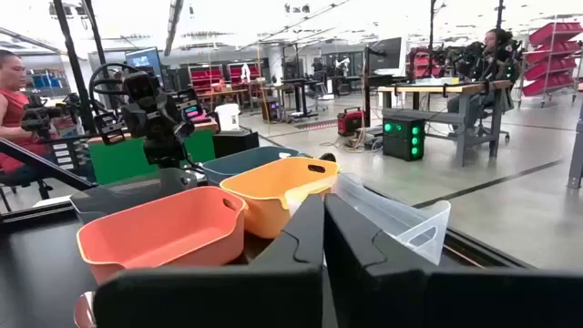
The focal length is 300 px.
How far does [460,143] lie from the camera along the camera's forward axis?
307.5 centimetres

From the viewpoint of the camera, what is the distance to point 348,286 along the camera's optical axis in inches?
2.88

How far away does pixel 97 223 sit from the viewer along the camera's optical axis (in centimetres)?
42.9

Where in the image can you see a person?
(11, 91)

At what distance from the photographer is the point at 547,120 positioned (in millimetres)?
4311

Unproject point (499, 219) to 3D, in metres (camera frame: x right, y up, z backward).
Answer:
(1.435, -0.382, -2.012)

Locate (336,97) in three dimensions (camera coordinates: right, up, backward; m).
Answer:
(0.854, 1.206, -5.425)

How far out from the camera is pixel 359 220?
0.082 metres

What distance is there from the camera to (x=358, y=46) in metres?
5.129

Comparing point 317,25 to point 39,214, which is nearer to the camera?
point 39,214

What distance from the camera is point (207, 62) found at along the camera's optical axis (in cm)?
484.6

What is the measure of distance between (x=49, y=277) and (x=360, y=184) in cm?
48.8

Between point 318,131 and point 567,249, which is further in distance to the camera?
point 318,131

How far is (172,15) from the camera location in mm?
4441

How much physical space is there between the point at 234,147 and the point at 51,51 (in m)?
3.146

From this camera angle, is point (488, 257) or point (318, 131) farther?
point (318, 131)

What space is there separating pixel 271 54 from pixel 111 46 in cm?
243.9

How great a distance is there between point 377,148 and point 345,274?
13.457ft
